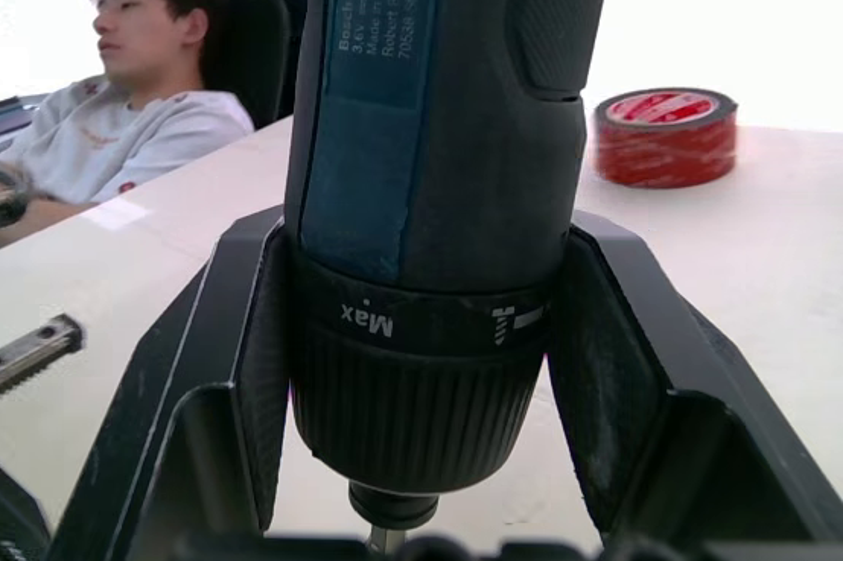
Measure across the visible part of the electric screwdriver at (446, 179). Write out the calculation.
Real span ≈ 3.6 cm
Endpoints: (291, 165), (573, 191)
Span in pixels = √((573 − 291)² + (191 − 165)²) = 283 px
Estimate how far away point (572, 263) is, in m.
0.078
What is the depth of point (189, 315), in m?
0.067
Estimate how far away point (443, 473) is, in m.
0.082
